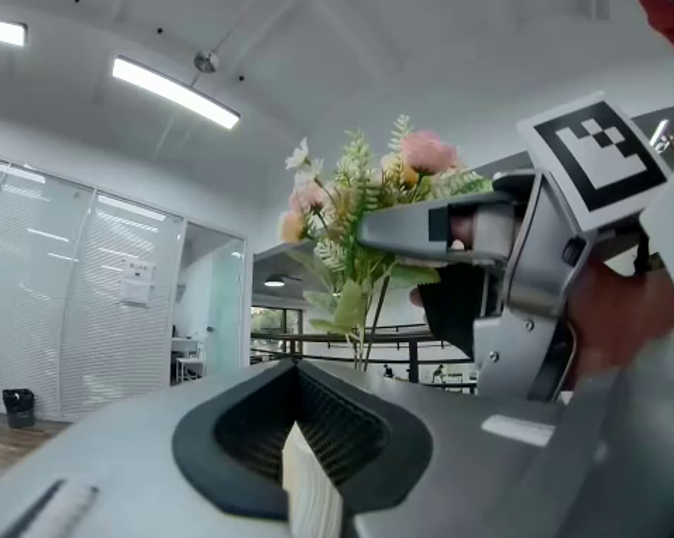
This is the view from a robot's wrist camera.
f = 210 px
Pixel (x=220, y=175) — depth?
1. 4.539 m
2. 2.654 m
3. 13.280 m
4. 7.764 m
2. 2.654 m
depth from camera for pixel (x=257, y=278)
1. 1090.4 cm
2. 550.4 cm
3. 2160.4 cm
2. 550.4 cm
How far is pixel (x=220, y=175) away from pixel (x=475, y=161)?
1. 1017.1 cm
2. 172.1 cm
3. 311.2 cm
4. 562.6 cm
3. 311.2 cm
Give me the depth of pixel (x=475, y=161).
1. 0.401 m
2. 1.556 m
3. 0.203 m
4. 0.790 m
2. 1.556 m
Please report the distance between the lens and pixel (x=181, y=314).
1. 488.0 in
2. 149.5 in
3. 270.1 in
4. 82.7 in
2. 149.5 in
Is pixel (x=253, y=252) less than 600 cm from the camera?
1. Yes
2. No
1. Yes
